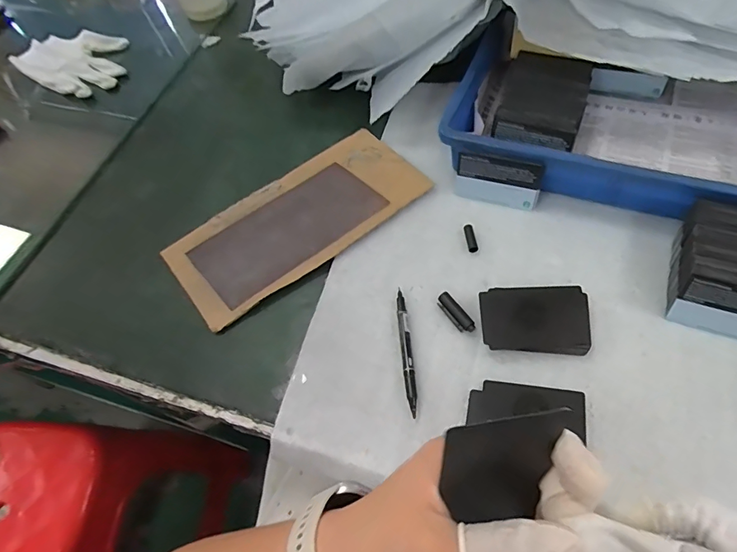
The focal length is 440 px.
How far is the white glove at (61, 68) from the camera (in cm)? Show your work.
Edges: (7, 58), (118, 81)
Real size across the line of sight ≈ 16.9 cm
Size in pixels = sqrt((118 - 7)^2 + (81 - 58)^2) = 113 px
Depth = focal length * real size / size in pixels = 440 * 16.9 / 113 = 65.8 cm
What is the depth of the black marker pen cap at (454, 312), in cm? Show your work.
Edges: (439, 294), (472, 331)
Real size across the line of sight ≈ 4.6 cm
Size in pixels = sqrt((472 - 439)^2 + (331 - 294)^2) = 50 px
Depth = focal length * real size / size in pixels = 440 * 4.6 / 50 = 40.5 cm
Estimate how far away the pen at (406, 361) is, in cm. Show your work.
Edges: (399, 288), (414, 418)
Real size across the line of sight ≈ 12.0 cm
Size in pixels = sqrt((414 - 399)^2 + (418 - 288)^2) = 131 px
Depth = focal length * real size / size in pixels = 440 * 12.0 / 131 = 40.3 cm
